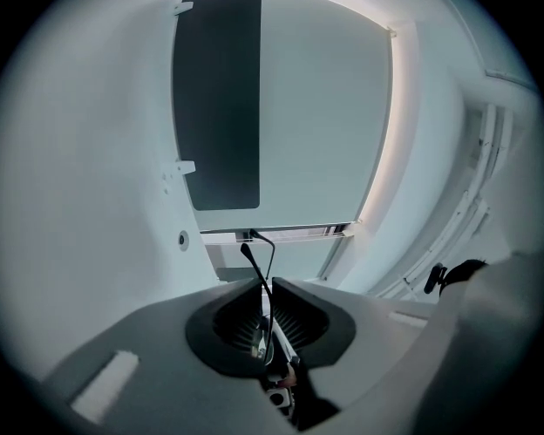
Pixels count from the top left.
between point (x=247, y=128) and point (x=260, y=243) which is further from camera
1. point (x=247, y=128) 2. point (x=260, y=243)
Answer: 2
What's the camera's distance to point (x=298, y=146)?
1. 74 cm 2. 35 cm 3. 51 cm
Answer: 3
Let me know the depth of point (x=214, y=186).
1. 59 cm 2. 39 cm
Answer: 2
